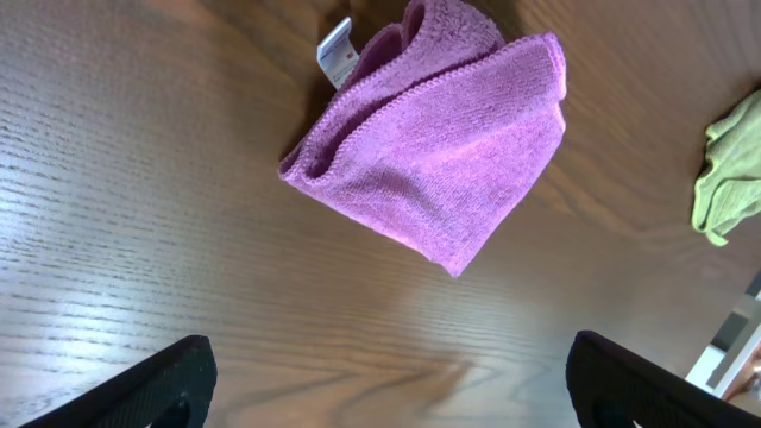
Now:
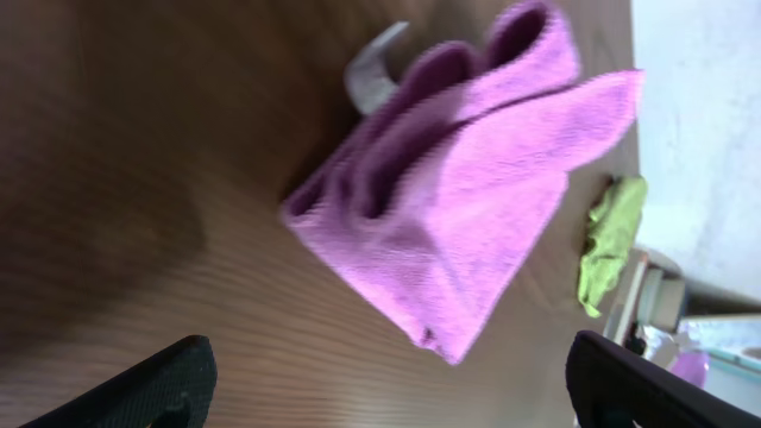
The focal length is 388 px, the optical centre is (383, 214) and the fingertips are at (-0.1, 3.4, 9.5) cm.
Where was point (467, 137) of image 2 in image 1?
[399, 107]
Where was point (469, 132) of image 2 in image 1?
[398, 104]
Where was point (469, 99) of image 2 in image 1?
[382, 83]
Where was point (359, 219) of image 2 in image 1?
[307, 178]
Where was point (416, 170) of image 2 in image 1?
[353, 140]
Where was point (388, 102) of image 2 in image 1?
[343, 83]
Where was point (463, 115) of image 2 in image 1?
[387, 93]
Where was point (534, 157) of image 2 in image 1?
[476, 113]
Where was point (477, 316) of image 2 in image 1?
[466, 241]
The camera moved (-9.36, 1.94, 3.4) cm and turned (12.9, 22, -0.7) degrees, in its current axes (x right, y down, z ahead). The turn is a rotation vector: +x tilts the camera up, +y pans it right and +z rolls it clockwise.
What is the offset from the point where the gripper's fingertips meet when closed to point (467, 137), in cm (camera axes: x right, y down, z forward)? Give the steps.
Match in image 1: (399, 107)
Lens distortion: small
Corrected for the turn = (399, 107) rotated by (-12.9, -22, 0.7) degrees = (247, 194)
Shift in x = 247 - 467 = -220 px
Pixels from centre = 247 - 383 = -136 px
Depth = (focal length · move right - pixels from centre · move ahead) / shift = (388 · (-9.36) - (-136) · 3.4) / (-220) = (-3631.68 - (-462.4)) / (-220) = -3169.28 / (-220) = 14.4 cm
Right of the camera = (x - centre x) · depth / focal length = (467 - 383) · 14.4 / 388 = 3.1 cm
Down from the camera = (y - centre y) · depth / focal length = (137 - 214) · 14.4 / 388 = -2.9 cm
Offset = (right, down, depth) - fingertips = (3.1, -2.9, 14.4) - (-0.1, 3.4, 9.5) = (3.2, -6.3, 4.9) cm
Between the fingers? no
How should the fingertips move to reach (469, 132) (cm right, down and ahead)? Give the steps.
Match in image 1: (398, 104)
Lens distortion: small
Corrected for the turn = (398, 104) rotated by (-12.9, -22, 0.7) degrees = (246, 191)
Shift in x = 246 - 469 = -223 px
Pixels from centre = 246 - 383 = -137 px
Depth = (focal length · move right - pixels from centre · move ahead) / shift = (388 · (-9.36) - (-137) · 3.4) / (-223) = (-3631.68 - (-465.8)) / (-223) = -3165.88 / (-223) = 14.2 cm
Right of the camera = (x - centre x) · depth / focal length = (469 - 383) · 14.2 / 388 = 3.1 cm
Down from the camera = (y - centre y) · depth / focal length = (132 - 214) · 14.2 / 388 = -3.0 cm
Offset = (right, down, depth) - fingertips = (3.1, -3.0, 14.2) - (-0.1, 3.4, 9.5) = (3.2, -6.4, 4.7) cm
Between the fingers? no
